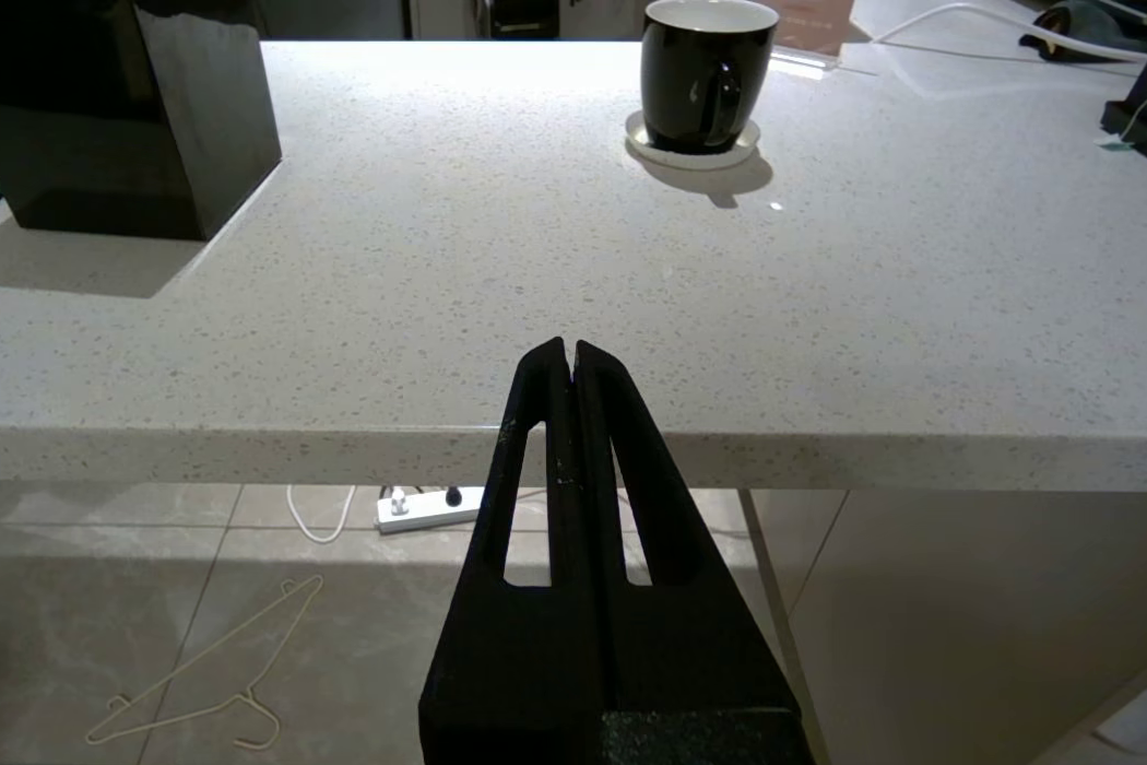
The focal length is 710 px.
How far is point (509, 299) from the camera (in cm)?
40.7
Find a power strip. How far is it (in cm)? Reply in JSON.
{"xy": [427, 512], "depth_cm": 134.5}
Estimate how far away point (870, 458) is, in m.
0.337
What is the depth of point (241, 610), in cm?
122.9
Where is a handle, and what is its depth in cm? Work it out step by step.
Pixel: (723, 99)
Opposite edges: (720, 144), (728, 63)
Span in pixels = √((728 - 720)² + (144 - 63)²) = 81 px
Actual span ≈ 5.6 cm
Depth = focal length × actual span / span in pixels = 710 × 5.6 / 81 = 49.1 cm
